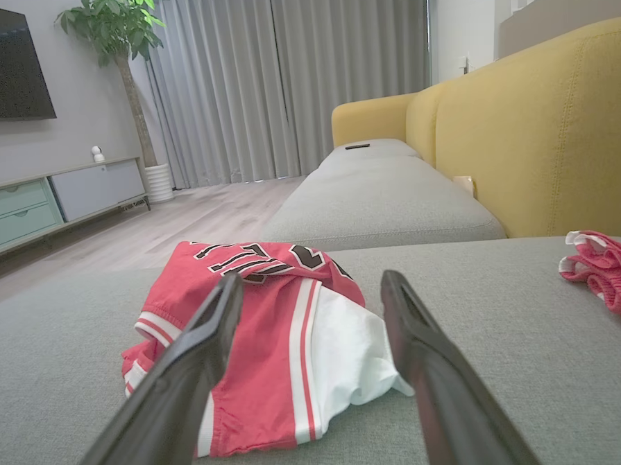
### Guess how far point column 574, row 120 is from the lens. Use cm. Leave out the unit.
56.2

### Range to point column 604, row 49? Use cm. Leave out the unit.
53.3

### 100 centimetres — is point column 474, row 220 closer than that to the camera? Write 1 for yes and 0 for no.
1

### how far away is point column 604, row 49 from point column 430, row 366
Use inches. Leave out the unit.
27.7

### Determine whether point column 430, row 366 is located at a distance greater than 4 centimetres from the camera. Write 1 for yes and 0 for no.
1

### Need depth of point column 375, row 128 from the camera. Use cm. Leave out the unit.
294.9

